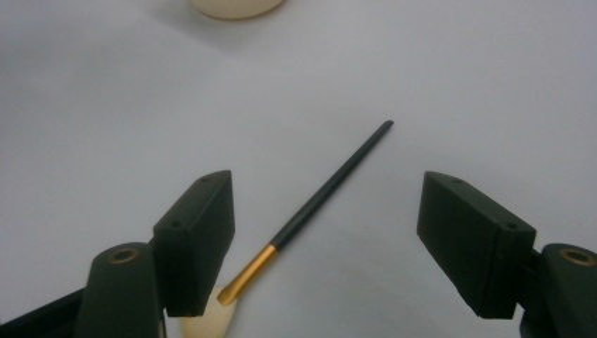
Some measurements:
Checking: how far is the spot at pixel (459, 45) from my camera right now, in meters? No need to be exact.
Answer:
0.24 m
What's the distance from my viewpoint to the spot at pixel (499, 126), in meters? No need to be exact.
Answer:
0.20 m
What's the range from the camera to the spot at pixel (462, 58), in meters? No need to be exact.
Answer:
0.24 m
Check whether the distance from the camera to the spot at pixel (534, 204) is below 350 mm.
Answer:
yes
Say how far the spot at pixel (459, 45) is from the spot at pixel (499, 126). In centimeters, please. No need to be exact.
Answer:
8 cm
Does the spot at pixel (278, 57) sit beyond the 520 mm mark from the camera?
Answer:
no
